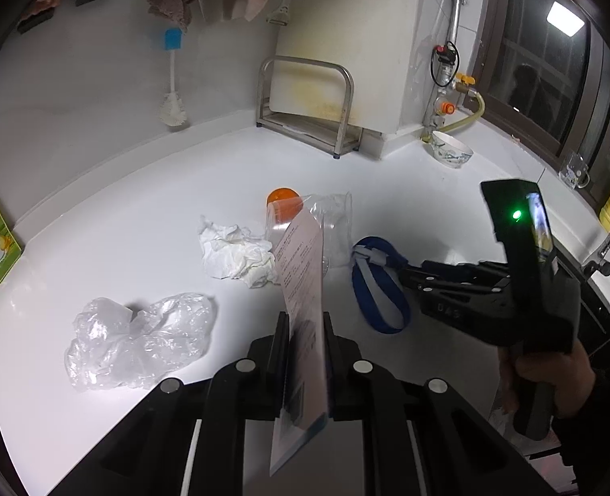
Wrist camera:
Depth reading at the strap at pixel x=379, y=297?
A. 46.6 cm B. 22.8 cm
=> B.
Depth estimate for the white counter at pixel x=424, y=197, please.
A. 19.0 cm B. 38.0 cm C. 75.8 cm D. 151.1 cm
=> B.
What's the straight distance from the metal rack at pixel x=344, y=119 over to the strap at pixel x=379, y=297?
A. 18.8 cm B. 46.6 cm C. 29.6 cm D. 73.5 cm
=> C.
